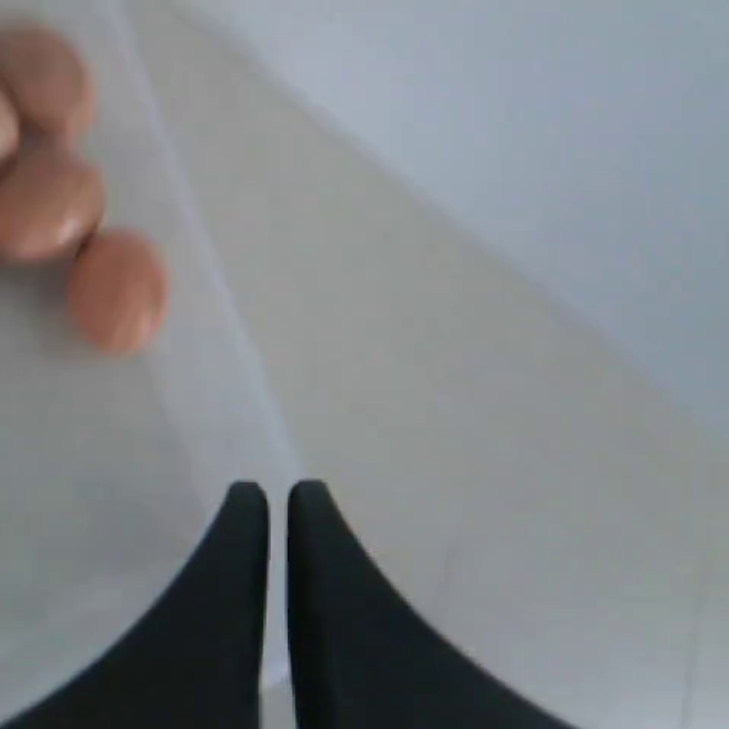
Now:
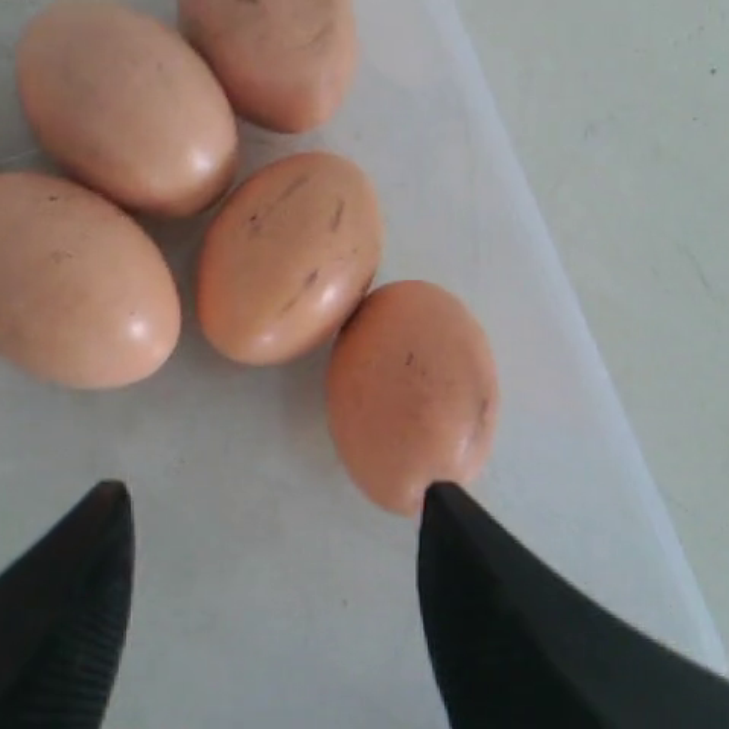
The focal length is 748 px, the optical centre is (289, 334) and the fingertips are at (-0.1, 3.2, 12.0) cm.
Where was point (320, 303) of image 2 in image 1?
[64, 228]
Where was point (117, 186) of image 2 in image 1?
out of view
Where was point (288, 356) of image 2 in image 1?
[43, 256]
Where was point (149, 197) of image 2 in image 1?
out of view
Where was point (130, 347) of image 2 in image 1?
out of view
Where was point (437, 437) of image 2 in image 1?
[131, 305]
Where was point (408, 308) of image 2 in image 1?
[117, 239]
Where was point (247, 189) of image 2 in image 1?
[24, 165]
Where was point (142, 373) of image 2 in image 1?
out of view
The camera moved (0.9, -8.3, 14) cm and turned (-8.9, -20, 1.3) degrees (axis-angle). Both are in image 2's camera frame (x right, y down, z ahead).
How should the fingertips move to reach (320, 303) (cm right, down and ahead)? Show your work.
Same point in image 1: (64, 228)
Lens distortion: small
Corrected for the turn = (64, 228) rotated by (8.9, 20, -1.3) degrees = (326, 114)
Parallax in y = 114 − 303 = -189 px
Pixels from centre = 114 − 334 = -220 px
Depth = (focal length × move down − pixels from centre × move ahead) ÷ parallax = (748 × (-8.3) − (-220) × 14) ÷ (-189) = (-6208.4 − (-3080)) ÷ (-189) = -3128.4 ÷ (-189) = 16.6 cm
Right of the camera = (x − centre x) × depth ÷ focal length = (320 − 289) × 16.6 ÷ 748 = 0.7 cm
Down from the camera = (y − centre y) × depth ÷ focal length = (303 − 334) × 16.6 ÷ 748 = -0.7 cm
From the fingertips = (right, down, depth) − fingertips = (0.7, -0.7, 16.6) − (-0.1, 3.2, 12.0) = (0.8, -3.9, 4.6) cm
Would the fingertips close on that exact spot? no
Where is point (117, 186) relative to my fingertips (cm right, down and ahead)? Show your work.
Same point in image 1: out of view, so can't triangulate
Estimated depth ≈ 17.0 cm
Right of the camera = (x − centre x) × depth ÷ focal length = (117 − 289) × 17.0 ÷ 748 = -3.9 cm
Down from the camera = (y − centre y) × depth ÷ focal length = (186 − 334) × 17.0 ÷ 748 = -3.4 cm
From the fingertips = (right, down, depth) − fingertips = (-3.9, -3.4, 17.0) − (-0.1, 3.2, 12.0) = (-3.8, -6.6, 5.0) cm
Would the fingertips close on that exact spot? no
